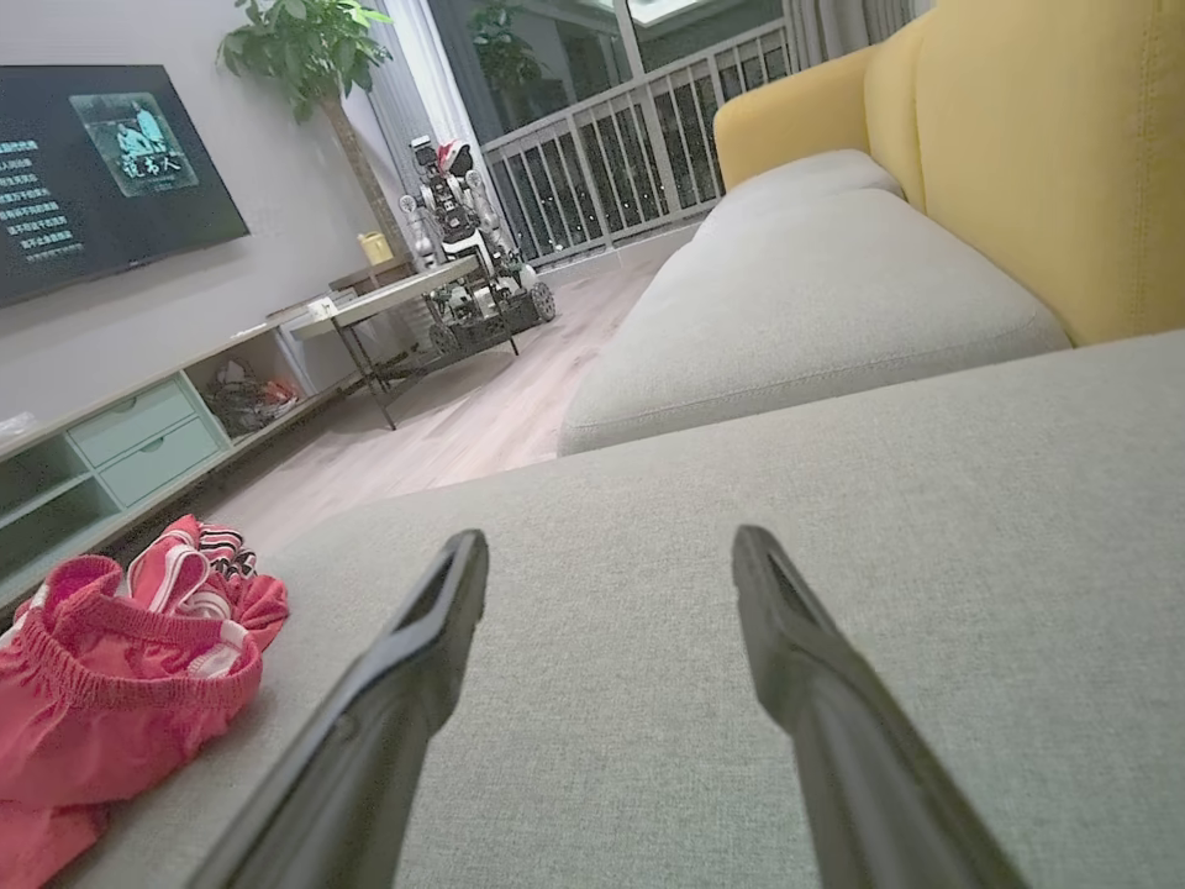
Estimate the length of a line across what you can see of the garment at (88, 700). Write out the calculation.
Real size ≈ 12.3 cm
Edge pixels: (16, 616), (158, 782)
Size in the image = √((158 - 16)² + (782 - 616)²) = 218 px
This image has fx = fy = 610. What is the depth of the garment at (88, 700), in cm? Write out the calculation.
Distance from the camera = focal length · real size / size in the image = 610 · 12.3 / 218 = 34.4 cm
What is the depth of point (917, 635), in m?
0.246
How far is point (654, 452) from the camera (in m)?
0.494
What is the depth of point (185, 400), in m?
2.188
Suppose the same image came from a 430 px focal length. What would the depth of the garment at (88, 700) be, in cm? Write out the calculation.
Distance from the camera = focal length · real size / size in the image = 430 · 12.3 / 218 = 24.3 cm
